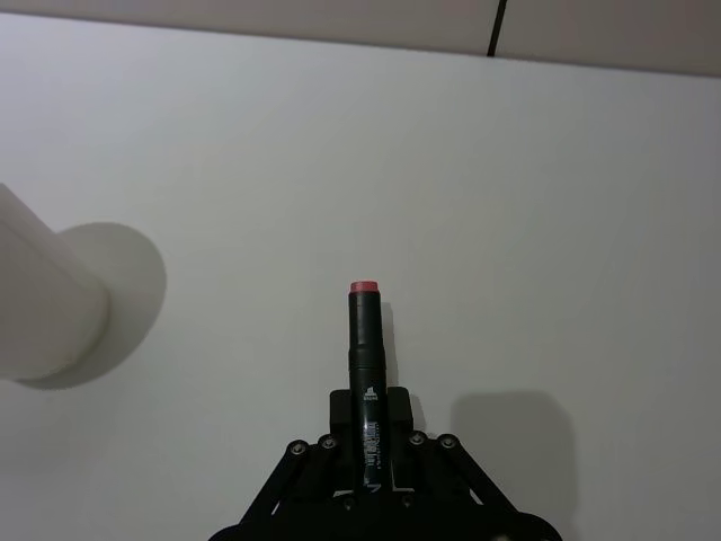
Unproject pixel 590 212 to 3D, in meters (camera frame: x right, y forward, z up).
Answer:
(0.126, 0.237, 0.031)

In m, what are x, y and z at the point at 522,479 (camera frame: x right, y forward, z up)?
(0.071, 0.188, -0.089)

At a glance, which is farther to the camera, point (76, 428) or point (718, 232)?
point (718, 232)

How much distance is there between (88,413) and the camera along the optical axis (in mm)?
208

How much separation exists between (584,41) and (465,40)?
0.228 ft

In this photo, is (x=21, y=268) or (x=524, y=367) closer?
(x=21, y=268)

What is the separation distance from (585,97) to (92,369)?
1.032 feet

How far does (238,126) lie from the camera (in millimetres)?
277

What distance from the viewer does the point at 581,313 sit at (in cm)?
21.4

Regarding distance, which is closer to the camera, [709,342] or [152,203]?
[709,342]

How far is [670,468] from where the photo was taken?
186 mm

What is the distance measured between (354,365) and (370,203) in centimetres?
11.5

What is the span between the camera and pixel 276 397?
207 millimetres

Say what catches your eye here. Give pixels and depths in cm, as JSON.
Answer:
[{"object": "pen", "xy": [366, 331], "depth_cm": 15.9}]

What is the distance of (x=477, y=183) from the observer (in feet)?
0.814

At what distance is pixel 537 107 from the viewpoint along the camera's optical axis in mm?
268

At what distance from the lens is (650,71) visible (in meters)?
0.272

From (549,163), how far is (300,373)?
179 millimetres
